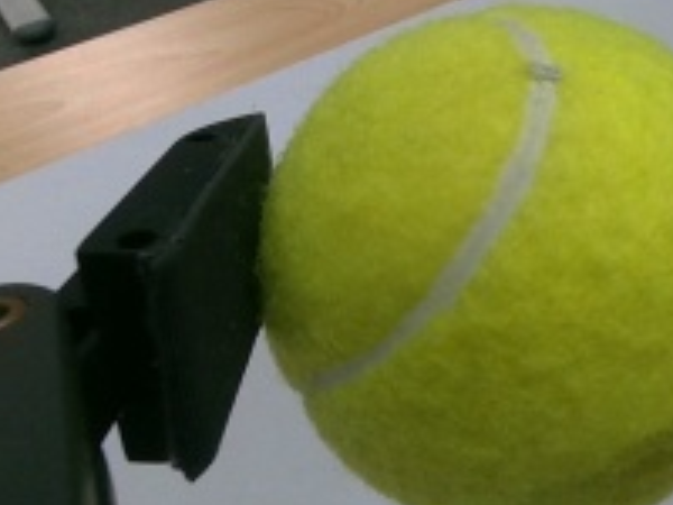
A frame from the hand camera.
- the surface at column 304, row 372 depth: 78 mm.
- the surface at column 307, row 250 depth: 73 mm.
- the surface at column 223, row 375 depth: 88 mm.
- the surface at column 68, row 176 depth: 343 mm.
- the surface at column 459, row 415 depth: 66 mm.
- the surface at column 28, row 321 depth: 77 mm.
